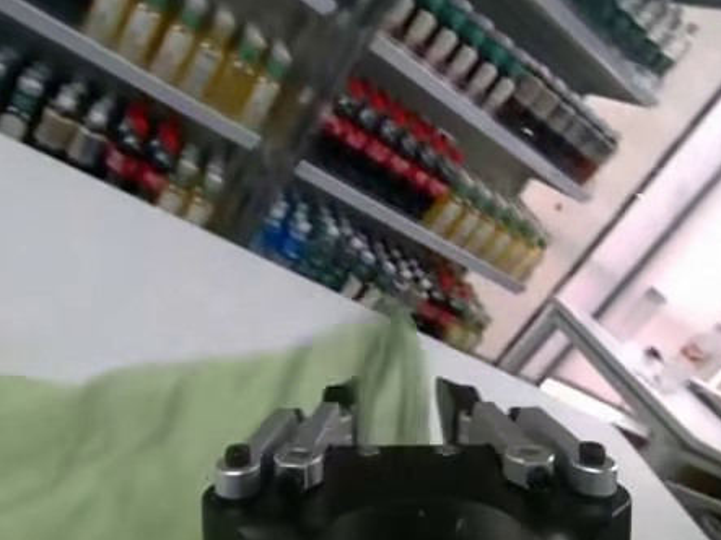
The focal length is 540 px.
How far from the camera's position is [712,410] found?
4.934ft

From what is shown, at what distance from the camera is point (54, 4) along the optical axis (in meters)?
1.09

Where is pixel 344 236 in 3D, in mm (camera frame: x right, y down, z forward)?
(-46, -95, 1544)

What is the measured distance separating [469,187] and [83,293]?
130.8 cm

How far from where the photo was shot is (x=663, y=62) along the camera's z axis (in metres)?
1.57

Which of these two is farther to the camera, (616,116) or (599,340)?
(616,116)

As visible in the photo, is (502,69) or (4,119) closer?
(4,119)

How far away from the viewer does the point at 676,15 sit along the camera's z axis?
5.014ft

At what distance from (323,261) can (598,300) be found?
1822mm

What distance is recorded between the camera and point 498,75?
1.44 metres

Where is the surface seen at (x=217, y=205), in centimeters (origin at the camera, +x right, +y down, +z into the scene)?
(-36.7, -16.4, 137.7)

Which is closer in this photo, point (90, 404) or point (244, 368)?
point (90, 404)

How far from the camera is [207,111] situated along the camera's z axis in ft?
4.03

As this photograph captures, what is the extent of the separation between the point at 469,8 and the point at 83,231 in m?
1.22

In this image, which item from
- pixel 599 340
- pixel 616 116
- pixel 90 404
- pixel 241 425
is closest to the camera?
pixel 90 404

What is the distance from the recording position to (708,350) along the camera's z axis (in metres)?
1.34

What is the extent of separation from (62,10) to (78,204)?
912mm

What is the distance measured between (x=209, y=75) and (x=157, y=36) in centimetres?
13.2

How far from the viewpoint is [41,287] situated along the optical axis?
33.4 centimetres

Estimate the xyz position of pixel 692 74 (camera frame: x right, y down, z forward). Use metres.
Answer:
(0.977, -0.576, 1.556)

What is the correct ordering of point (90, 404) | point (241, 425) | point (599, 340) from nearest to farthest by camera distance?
point (90, 404), point (241, 425), point (599, 340)

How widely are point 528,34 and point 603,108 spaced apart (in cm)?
35.7

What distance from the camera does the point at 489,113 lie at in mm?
1477
